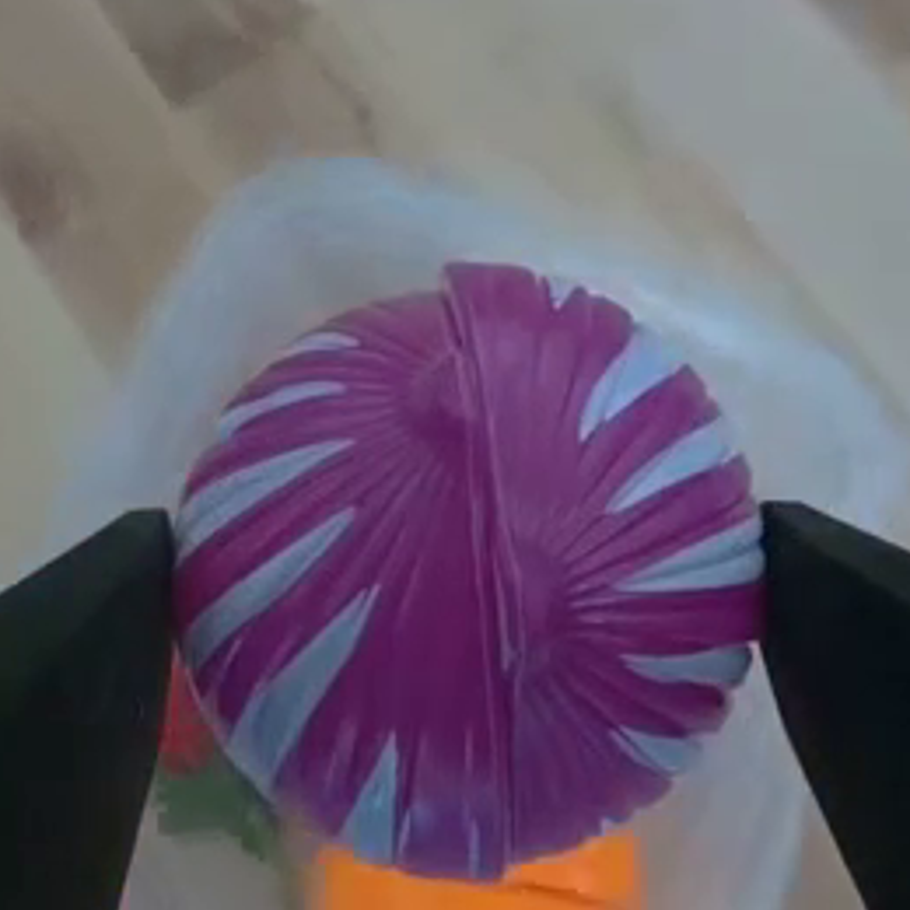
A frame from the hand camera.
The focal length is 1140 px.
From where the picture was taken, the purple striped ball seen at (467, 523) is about 3.6 in away.
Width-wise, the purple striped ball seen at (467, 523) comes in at 2.0 in.
